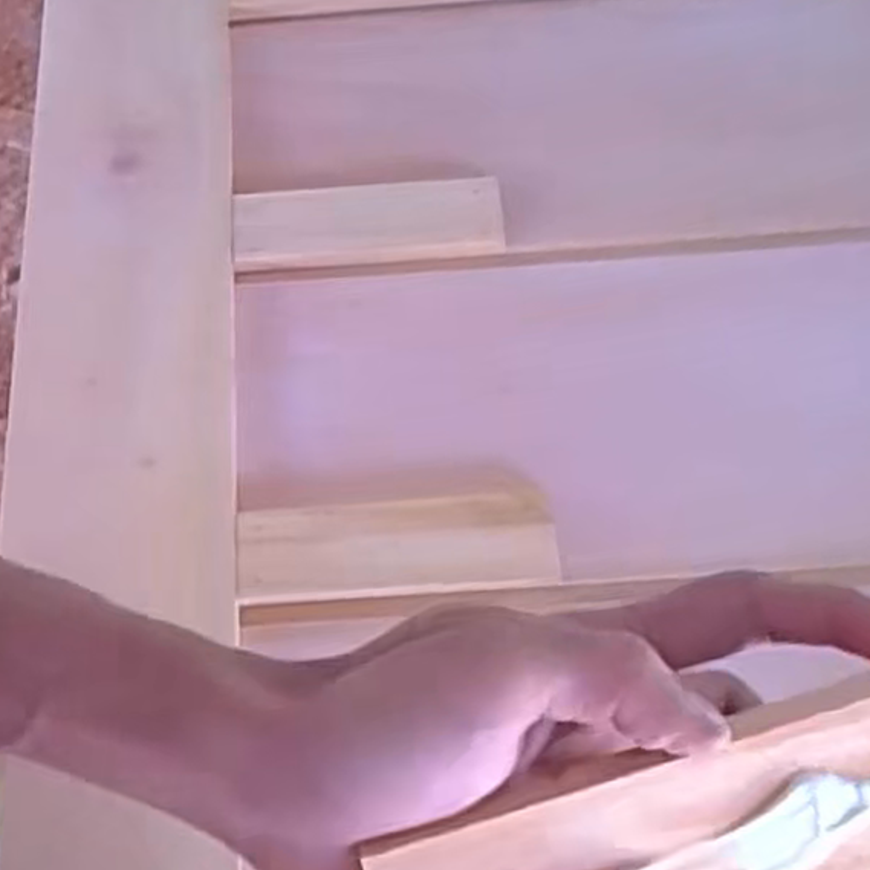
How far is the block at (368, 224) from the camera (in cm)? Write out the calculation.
Endpoints: (232, 236), (504, 215)
Real size ≈ 17.9 cm
Size in the image = √((504 - 232)² + (236 - 215)²) = 273 px
Focal length ≈ 1060 px
Depth = focal length × real size / size in the image = 1060 × 17.9 / 273 = 69.5 cm
